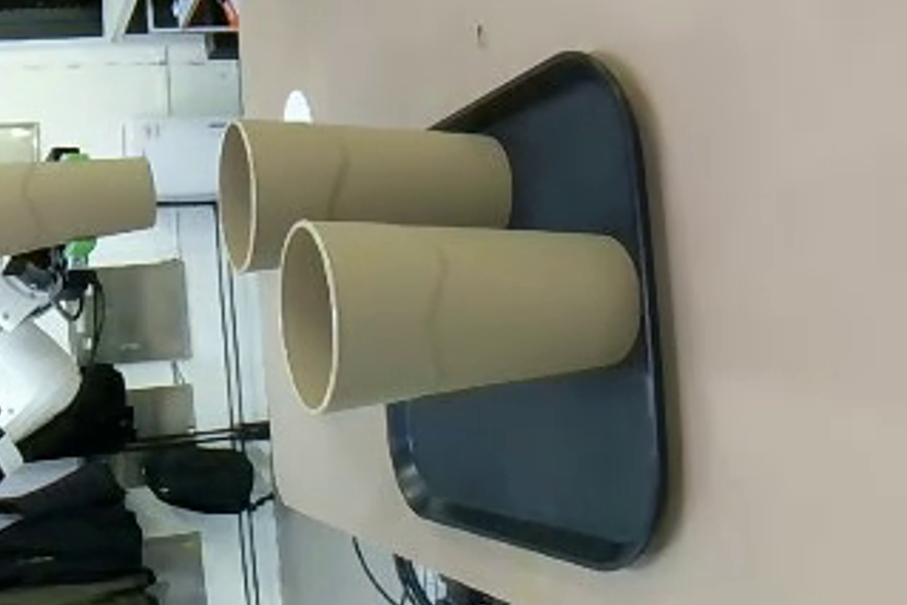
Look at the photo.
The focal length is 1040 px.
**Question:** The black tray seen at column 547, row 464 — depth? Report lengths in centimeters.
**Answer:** 58.5

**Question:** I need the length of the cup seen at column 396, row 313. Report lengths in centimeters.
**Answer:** 17.2

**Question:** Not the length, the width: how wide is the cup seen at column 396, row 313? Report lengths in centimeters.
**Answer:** 7.0

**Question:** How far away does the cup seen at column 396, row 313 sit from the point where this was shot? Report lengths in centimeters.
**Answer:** 42.7

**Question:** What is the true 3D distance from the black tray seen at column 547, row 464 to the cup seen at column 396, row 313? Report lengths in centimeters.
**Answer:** 19.6

